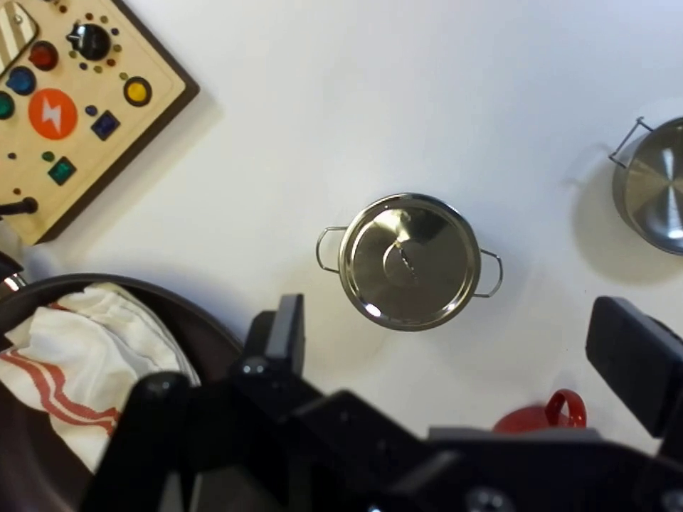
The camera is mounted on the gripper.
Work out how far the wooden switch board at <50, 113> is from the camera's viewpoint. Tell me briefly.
Close to 43.1cm.
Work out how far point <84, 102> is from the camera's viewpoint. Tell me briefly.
Close to 42.6cm.
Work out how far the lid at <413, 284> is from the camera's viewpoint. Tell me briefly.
Close to 36.4cm.
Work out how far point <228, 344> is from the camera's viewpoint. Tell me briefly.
Close to 46.9cm.
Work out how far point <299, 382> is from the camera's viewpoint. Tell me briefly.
Close to 11.1cm.
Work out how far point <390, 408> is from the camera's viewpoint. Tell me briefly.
Close to 46.2cm.
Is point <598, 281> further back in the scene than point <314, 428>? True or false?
true
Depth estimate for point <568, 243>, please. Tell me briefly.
Roughly 41.5cm.
